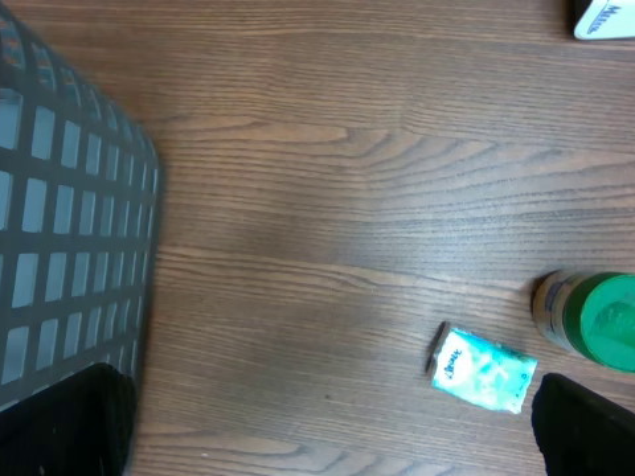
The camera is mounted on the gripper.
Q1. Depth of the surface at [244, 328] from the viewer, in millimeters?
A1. ~390 millimeters

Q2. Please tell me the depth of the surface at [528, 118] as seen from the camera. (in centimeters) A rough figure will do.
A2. ~37 centimeters

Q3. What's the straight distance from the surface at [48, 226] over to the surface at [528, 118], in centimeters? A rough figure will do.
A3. ~37 centimeters

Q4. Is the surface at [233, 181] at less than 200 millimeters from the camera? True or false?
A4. False

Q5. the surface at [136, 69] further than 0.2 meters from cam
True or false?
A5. True

